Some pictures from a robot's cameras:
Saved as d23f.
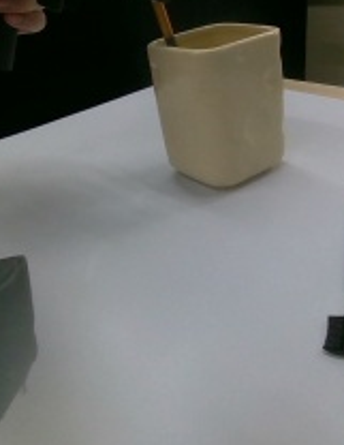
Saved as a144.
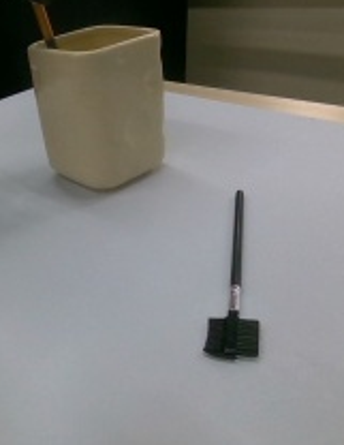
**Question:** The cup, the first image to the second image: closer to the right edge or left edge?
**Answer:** left edge

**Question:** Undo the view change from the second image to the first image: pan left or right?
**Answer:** right

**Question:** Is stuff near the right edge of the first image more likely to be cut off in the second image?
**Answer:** no

